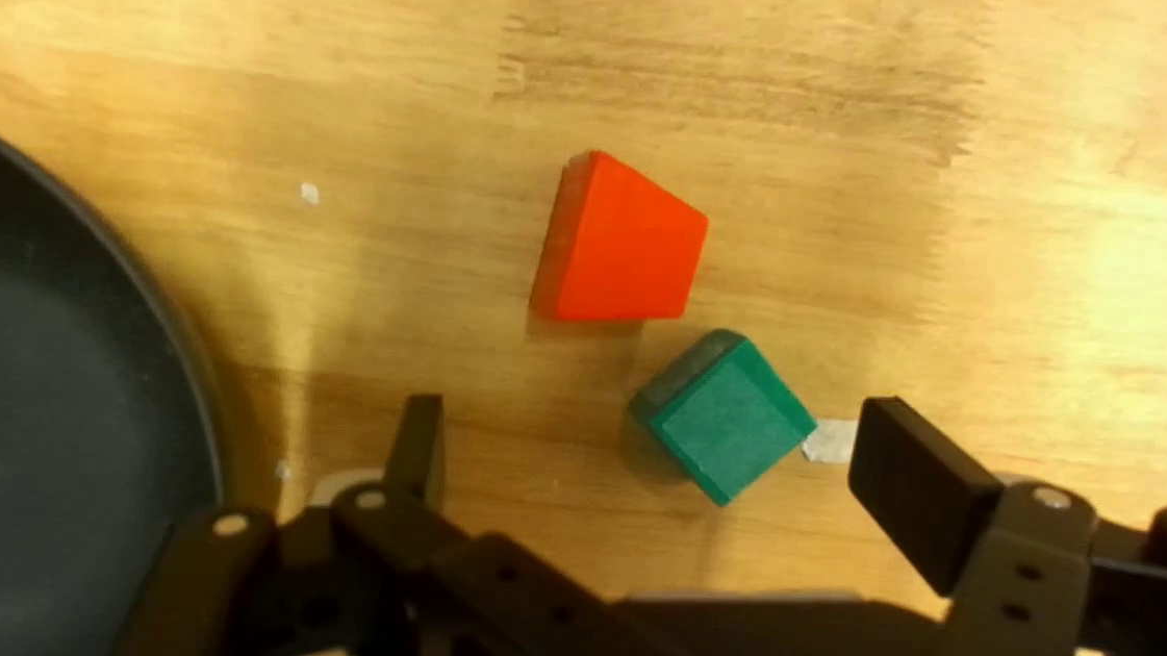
Tell me the distance between the camera and the black bowl. In centimetres, please. Leave out the unit.
Answer:
20.9
the green block at (728,419) how wide
In centimetres, please. Leave out the unit.
Answer:
3.5
Which would the camera see as farther away: the orange block at (634,250) or the worktop?
Answer:
worktop
What's the camera's distance to the green block at (728,419)? In centimetres, please. Leave out the unit.
Answer:
19.8
